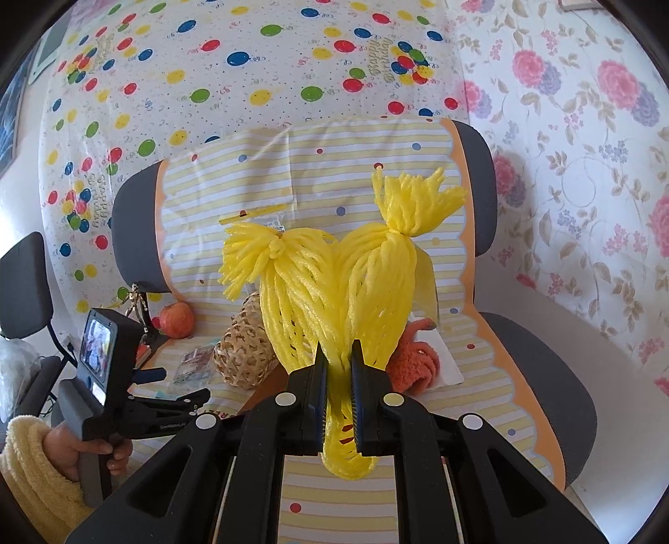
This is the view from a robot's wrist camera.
By my estimate, the surface at (515, 255) is 23 inches from the camera.
The range from the camera to the surface at (374, 128) is 15 inches.
Going straight from the surface at (414, 338) to the surface at (515, 255) covers 20 inches.
Weighing the surface at (165, 226) against the surface at (414, 338) for camera distance, the nearer is the surface at (414, 338).
Of the two, the surface at (325, 333) and the surface at (424, 88), the farther is the surface at (424, 88).
Measured from the camera, the surface at (230, 307) is 18 inches away.
